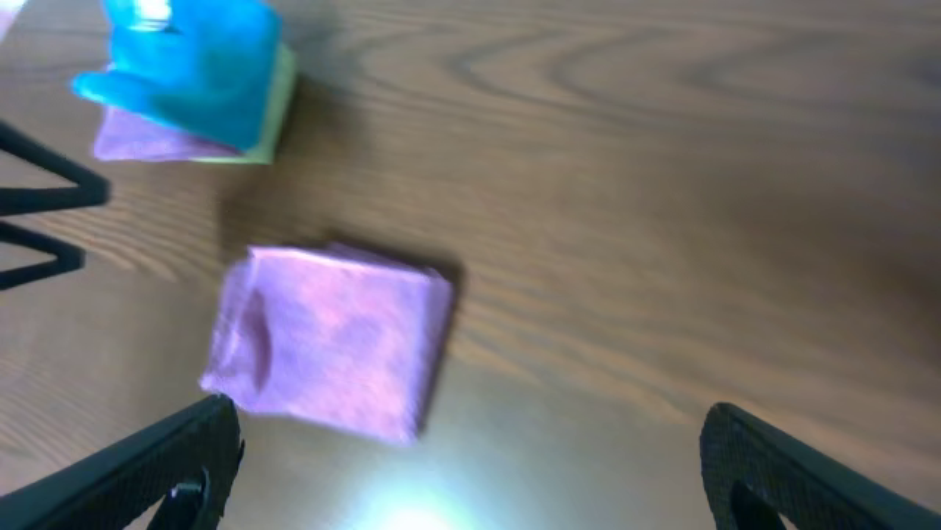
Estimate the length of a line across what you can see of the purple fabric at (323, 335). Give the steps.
Physical span: about 16.5 cm
Endpoints: (220, 310), (435, 363)
Apparent span = sqrt((435 - 220)^2 + (363 - 310)^2) = 221 px
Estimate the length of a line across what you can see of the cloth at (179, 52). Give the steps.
Physical span: about 14.9 cm
Endpoints: (112, 30), (270, 82)
Apparent span = sqrt((270 - 112)^2 + (82 - 30)^2) = 166 px
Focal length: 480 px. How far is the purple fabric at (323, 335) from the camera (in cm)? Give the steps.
Depth = focal length * physical span / apparent span = 480 * 16.5 / 221 = 35.8 cm
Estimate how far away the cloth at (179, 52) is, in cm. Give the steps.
Depth = focal length * physical span / apparent span = 480 * 14.9 / 166 = 43.1 cm
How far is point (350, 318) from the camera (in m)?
0.326
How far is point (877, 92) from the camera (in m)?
0.313
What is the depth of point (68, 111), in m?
0.578
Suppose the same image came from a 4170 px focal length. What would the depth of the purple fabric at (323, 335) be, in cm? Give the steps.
Depth = focal length * physical span / apparent span = 4170 * 16.5 / 221 = 311.3 cm
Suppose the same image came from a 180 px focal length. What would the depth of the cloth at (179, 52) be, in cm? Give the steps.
Depth = focal length * physical span / apparent span = 180 * 14.9 / 166 = 16.2 cm
